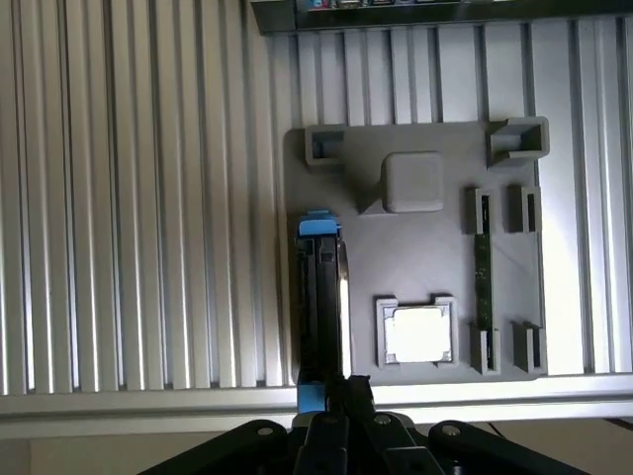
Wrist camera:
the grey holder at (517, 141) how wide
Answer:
1.7 in
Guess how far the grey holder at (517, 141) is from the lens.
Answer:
12.0 in
